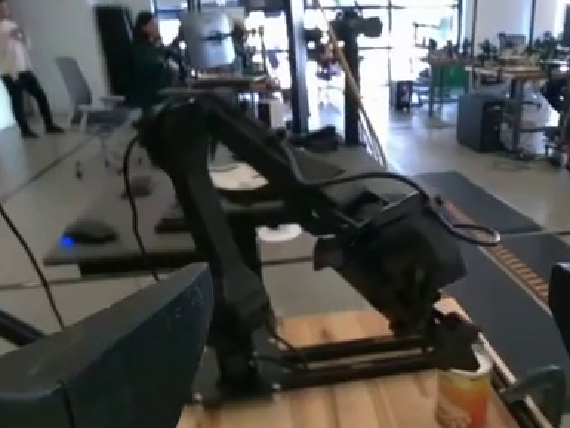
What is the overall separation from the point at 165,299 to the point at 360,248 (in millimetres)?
407

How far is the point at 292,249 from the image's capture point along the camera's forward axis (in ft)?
10.385

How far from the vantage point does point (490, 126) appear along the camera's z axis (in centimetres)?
498.0

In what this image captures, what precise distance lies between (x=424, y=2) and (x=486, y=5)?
67.8 centimetres

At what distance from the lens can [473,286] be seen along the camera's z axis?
8.485 ft

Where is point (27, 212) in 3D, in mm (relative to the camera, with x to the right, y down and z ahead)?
(-1967, -16, 3963)

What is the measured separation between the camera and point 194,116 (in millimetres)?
588

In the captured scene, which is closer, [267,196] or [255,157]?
[255,157]

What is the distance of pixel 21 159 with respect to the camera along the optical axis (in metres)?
5.322

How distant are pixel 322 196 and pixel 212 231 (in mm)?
208

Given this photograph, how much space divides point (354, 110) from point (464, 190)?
2871 mm

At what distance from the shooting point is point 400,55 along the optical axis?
526.7cm

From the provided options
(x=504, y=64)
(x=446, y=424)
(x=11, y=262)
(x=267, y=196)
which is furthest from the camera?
(x=504, y=64)

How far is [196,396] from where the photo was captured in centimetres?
70.4

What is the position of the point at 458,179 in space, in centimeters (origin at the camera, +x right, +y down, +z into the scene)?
(162.4, -31.8, 434.2)

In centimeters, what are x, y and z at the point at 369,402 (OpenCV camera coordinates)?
(12.2, 26.7, 68.3)

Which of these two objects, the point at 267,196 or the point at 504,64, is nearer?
the point at 267,196

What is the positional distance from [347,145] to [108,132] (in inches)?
169.83

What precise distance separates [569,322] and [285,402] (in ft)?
2.152

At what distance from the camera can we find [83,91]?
542.7 centimetres

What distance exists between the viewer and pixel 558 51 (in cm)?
438.1

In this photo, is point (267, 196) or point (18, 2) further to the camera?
point (18, 2)

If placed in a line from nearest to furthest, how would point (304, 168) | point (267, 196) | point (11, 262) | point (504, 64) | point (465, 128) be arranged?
point (304, 168)
point (267, 196)
point (11, 262)
point (504, 64)
point (465, 128)
